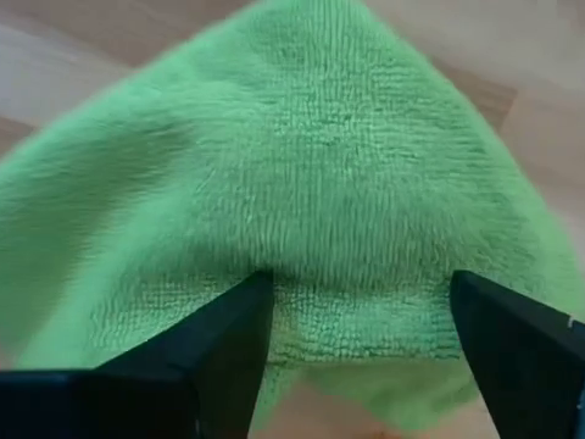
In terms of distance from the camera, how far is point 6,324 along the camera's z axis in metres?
0.14

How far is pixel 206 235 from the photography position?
111mm

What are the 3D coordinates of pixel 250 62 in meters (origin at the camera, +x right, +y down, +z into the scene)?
(-0.012, -0.044, 0.113)

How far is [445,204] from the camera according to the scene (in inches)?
4.30

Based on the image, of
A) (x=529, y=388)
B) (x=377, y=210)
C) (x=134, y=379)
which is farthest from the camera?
(x=377, y=210)

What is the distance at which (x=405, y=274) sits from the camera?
111 millimetres

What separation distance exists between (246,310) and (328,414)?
4.45 inches

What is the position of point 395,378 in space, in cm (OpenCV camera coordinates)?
(3.6, 5.5, 13.3)

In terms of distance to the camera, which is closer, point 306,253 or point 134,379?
point 134,379

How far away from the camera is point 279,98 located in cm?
11.1

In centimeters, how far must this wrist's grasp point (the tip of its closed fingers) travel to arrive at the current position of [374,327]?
1.2

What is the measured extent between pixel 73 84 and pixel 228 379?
10.6 centimetres

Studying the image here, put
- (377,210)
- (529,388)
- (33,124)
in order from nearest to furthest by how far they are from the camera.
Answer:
(529,388) < (377,210) < (33,124)

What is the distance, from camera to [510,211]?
0.11 metres

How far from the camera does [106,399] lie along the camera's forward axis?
0.135 ft

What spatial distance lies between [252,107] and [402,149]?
0.143ft

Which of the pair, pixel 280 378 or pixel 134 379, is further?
pixel 280 378

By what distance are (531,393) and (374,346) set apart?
47 millimetres

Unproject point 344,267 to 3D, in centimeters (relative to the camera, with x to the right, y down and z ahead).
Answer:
(1.5, 1.4, 11.1)

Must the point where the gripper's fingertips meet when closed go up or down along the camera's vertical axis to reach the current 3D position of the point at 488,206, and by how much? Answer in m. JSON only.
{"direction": "up", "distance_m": 0.023}

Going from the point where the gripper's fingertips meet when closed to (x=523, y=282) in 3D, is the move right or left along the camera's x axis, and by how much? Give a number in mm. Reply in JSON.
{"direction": "right", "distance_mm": 48}

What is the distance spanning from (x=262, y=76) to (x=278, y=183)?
31mm

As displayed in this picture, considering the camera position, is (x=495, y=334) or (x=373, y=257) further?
(x=373, y=257)

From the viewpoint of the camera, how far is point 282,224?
0.11m

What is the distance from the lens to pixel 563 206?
152 millimetres

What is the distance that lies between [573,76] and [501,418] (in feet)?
0.42

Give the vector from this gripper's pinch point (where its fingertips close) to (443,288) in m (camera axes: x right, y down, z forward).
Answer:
(0.023, 0.001, 0.003)
